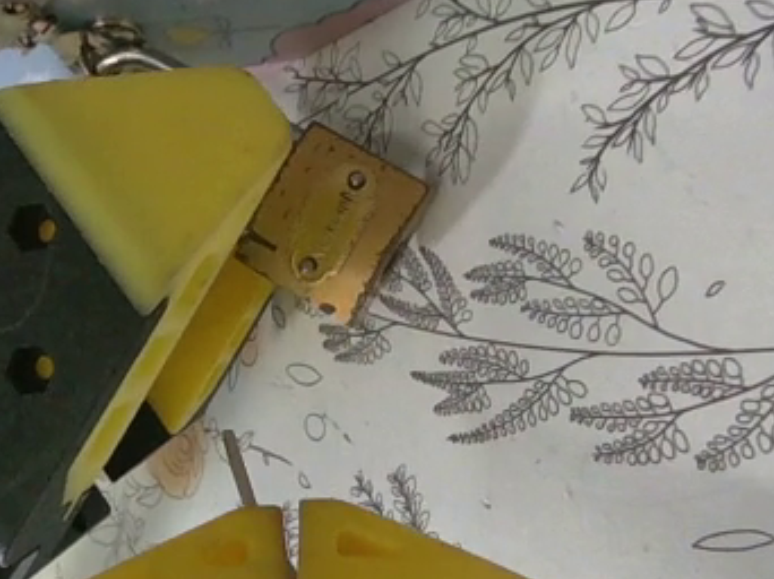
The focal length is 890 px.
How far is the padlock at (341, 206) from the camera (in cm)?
17.0
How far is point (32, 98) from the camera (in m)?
0.11
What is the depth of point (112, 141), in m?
0.12
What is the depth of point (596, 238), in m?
0.14
